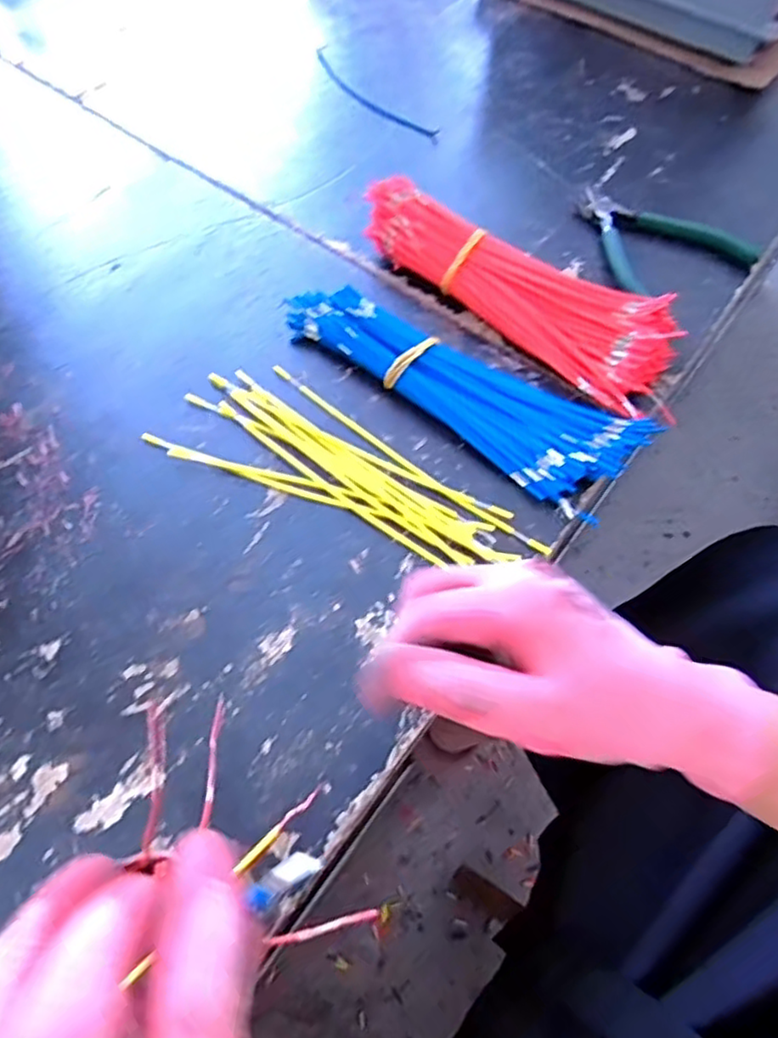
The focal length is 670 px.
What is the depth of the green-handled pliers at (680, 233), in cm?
54.9
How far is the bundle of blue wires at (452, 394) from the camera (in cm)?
46.4
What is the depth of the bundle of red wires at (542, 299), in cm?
50.0
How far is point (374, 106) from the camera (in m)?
0.649
